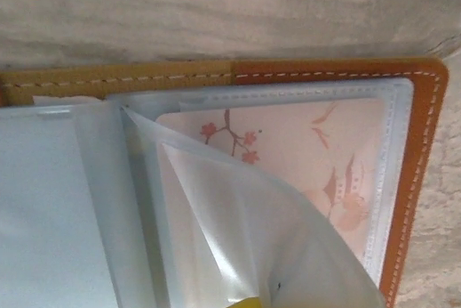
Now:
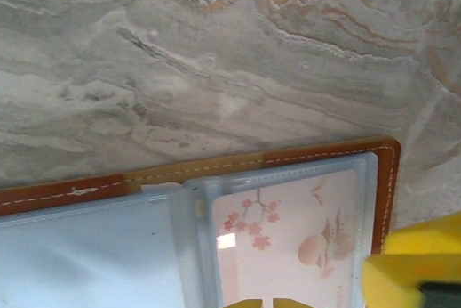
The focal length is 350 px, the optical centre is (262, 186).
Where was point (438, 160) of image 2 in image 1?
[450, 45]
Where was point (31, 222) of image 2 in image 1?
out of view
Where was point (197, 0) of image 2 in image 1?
out of view
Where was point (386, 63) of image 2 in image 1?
out of view
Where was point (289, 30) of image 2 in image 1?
out of view
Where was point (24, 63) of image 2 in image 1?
out of view
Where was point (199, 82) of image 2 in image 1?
out of view
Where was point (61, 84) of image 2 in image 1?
out of view
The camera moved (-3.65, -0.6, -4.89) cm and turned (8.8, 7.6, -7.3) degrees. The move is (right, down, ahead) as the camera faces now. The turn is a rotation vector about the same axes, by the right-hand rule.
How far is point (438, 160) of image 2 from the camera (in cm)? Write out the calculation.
Match in image 1: (450, 45)
Lens distortion: small
Without the rotation = (450, 45) rotated by (-8.8, -7.6, 7.3) degrees = (399, 130)
Shift in x = 399 - 438 = -39 px
Pixels from centre = 399 - 262 = 137 px
Depth = (focal length * move right - pixels from centre * move ahead) / shift = (350 * (-3.65) - 137 * (-4.89)) / (-39) = (-1277.5 - (-669.93)) / (-39) = -607.57 / (-39) = 15.6 cm
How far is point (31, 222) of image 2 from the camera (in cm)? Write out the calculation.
Match in image 1: out of view, so can't triangulate
Depth ≈ 9.4 cm
